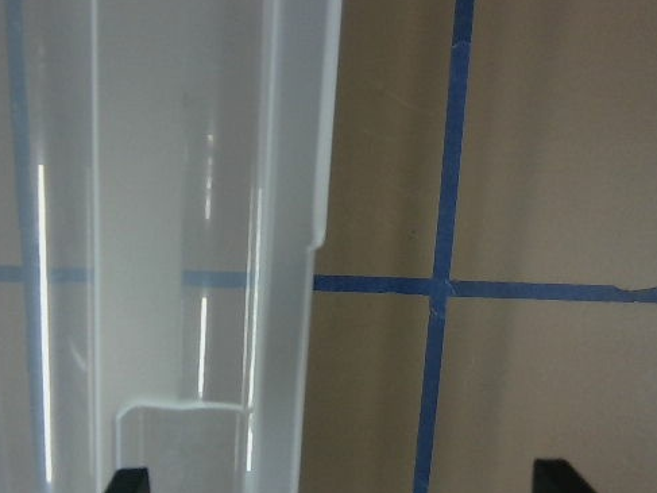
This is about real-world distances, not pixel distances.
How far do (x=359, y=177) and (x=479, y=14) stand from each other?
0.106 metres

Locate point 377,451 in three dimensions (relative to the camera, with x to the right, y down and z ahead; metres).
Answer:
(0.030, 0.128, 0.392)

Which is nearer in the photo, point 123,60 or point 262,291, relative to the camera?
point 123,60

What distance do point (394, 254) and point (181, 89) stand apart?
15.0cm

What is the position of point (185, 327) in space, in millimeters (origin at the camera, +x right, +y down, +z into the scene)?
(-84, 48, 366)

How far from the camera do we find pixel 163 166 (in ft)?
1.129

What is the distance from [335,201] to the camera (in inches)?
14.00

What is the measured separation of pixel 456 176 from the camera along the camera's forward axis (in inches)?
14.04

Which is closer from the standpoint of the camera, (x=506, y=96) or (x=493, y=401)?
(x=506, y=96)

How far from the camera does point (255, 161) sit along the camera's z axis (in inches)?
13.67

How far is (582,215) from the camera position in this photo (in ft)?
1.201

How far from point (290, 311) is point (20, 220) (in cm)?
16.2

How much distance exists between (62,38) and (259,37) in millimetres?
104

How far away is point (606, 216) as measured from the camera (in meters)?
0.367

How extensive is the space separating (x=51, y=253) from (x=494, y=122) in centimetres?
25.9

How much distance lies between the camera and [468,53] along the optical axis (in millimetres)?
342

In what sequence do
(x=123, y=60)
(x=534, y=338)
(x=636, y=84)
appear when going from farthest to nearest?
(x=534, y=338), (x=636, y=84), (x=123, y=60)

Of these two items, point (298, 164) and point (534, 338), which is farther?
point (534, 338)

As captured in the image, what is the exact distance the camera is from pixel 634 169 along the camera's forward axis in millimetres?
362

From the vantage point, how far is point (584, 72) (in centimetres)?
34.8

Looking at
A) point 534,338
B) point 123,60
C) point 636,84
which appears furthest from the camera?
point 534,338

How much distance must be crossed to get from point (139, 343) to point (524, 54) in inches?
10.65

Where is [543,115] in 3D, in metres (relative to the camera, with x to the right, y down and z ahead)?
(0.117, -0.072, 0.352)
